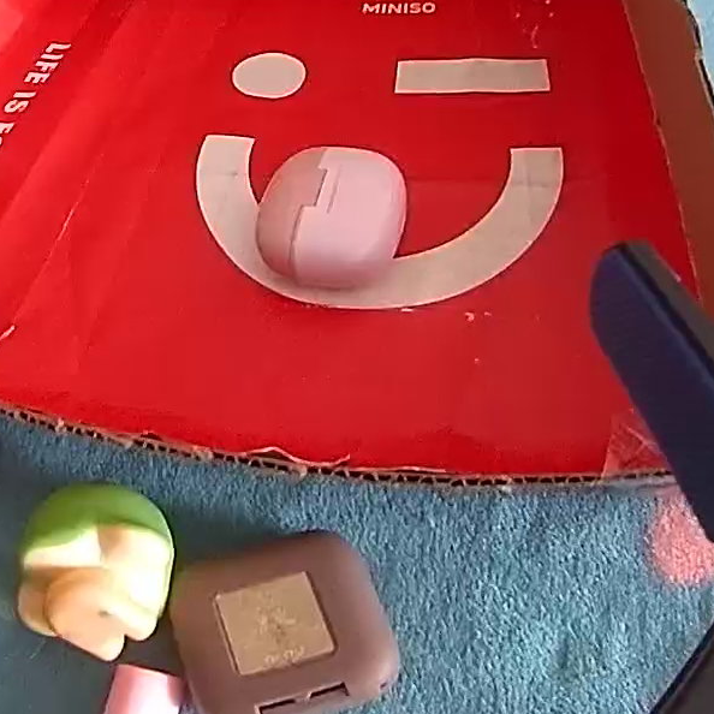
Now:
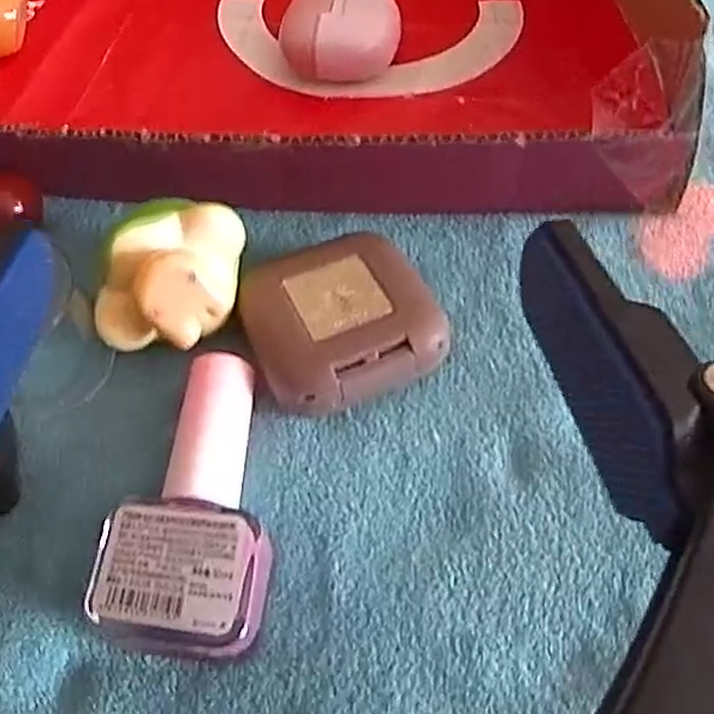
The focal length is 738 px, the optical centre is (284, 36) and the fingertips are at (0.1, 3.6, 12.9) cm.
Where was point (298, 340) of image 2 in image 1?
[225, 671]
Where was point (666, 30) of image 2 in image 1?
out of view
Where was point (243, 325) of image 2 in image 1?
[172, 630]
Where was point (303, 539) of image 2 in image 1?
out of view
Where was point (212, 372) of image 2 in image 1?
[132, 690]
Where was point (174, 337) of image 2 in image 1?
[92, 653]
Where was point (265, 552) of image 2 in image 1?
out of view
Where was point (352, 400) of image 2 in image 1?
out of view
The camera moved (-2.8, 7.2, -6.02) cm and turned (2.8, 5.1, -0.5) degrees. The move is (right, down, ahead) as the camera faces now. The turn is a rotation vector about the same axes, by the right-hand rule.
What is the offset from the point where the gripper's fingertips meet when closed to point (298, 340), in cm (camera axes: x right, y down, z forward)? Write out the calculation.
Same point in image 1: (225, 671)
Lens distortion: too large to triangulate
Depth ≈ 17.0 cm
Right of the camera ≈ 0.3 cm
Down from the camera ≈ 7.4 cm
Offset = (right, down, depth) − fingertips = (0.3, 7.4, 17.0) − (0.1, 3.6, 12.9) = (0.2, 3.8, 4.1) cm
Between the fingers? no
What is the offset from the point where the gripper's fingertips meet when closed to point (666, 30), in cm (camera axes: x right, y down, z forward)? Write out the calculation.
Same point in image 1: out of view, so can't triangulate
Depth ≈ 20.6 cm
Right of the camera ≈ 11.8 cm
Down from the camera ≈ -0.2 cm
Offset = (right, down, depth) − fingertips = (11.8, -0.2, 20.6) − (0.1, 3.6, 12.9) = (11.7, -3.8, 7.7) cm
Between the fingers? no
